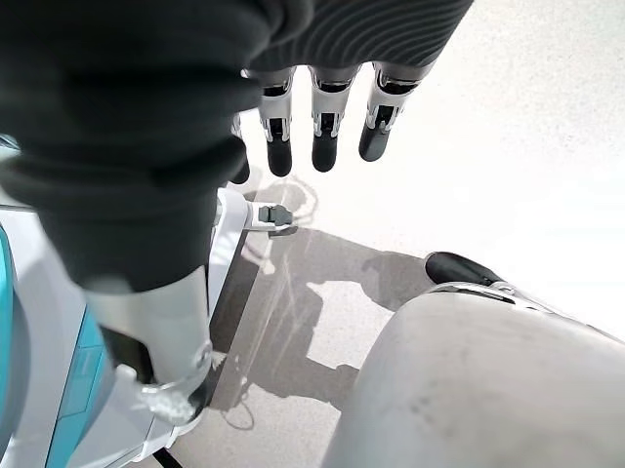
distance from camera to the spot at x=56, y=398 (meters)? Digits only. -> 0.443
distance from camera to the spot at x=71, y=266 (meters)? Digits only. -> 0.058
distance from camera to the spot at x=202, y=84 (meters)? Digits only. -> 0.049
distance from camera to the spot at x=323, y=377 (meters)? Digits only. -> 0.750
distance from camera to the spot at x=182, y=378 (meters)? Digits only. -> 0.080
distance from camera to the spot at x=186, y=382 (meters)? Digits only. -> 0.081
